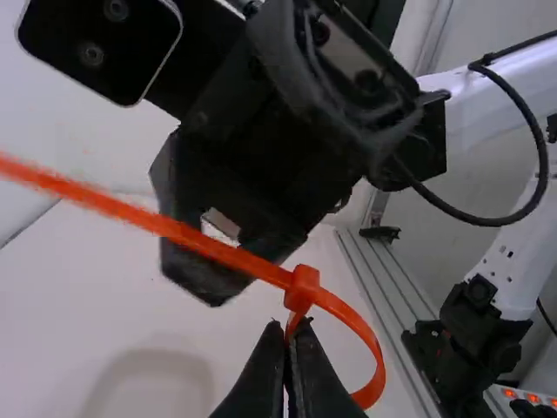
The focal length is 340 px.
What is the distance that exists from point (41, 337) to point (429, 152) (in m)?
0.521

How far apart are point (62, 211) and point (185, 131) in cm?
76.7

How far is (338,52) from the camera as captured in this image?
0.118 m

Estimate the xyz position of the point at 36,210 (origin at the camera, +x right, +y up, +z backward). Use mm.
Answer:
(-524, 4, -707)

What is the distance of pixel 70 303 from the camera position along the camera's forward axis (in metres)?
0.512

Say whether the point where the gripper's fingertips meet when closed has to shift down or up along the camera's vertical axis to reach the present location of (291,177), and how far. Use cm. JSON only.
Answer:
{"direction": "up", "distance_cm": 4.9}

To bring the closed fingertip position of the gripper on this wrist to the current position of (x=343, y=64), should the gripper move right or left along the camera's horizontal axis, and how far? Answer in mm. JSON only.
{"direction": "right", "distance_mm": 19}

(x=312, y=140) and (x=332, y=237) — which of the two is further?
(x=332, y=237)

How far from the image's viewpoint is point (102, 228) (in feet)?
2.356

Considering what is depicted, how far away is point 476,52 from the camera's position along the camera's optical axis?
762 mm

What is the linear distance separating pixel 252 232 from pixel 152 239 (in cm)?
64.9

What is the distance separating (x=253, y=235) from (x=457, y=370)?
43.0 centimetres

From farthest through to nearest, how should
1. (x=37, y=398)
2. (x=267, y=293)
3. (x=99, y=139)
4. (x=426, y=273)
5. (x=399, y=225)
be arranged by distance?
(x=426, y=273) > (x=399, y=225) > (x=99, y=139) > (x=267, y=293) > (x=37, y=398)

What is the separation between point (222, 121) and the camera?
0.432 ft

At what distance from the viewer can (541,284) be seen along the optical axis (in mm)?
376

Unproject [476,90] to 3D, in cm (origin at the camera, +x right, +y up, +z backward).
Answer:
(13.7, 8.8, -24.2)

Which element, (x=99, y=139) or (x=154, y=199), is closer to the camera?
(x=99, y=139)

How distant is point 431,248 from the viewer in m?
1.035

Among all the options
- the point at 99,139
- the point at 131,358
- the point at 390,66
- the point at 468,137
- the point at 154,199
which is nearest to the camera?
the point at 390,66

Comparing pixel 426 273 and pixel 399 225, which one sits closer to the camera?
pixel 399 225

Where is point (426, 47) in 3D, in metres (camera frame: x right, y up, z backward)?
(0.324, 0.379, -0.775)

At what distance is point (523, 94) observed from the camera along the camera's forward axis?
0.848ft

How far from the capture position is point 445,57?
78.4 centimetres

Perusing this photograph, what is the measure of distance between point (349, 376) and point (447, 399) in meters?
0.132

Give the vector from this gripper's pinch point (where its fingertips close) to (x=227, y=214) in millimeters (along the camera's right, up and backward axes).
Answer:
(-23, 34, -34)

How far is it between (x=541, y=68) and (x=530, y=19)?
639 mm

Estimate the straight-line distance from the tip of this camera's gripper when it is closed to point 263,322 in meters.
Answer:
0.489
